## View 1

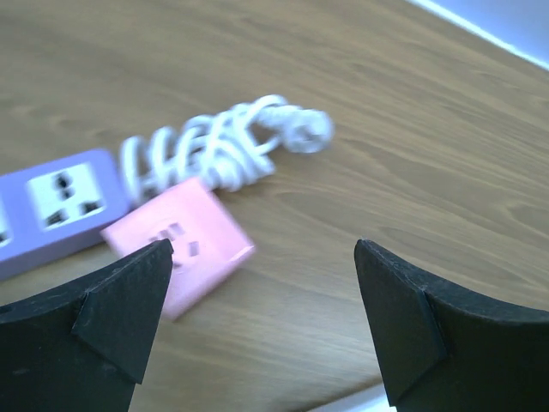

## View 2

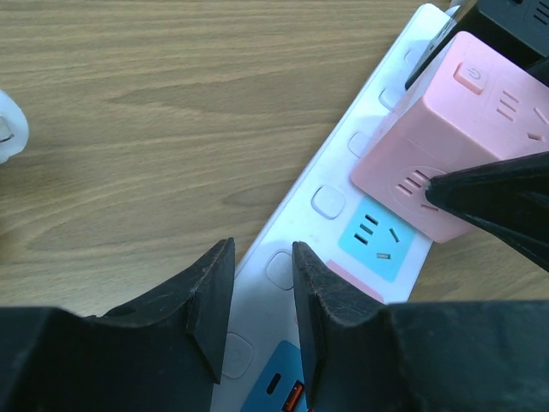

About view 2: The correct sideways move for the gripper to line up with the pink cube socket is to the right.
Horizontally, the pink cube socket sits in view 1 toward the left.
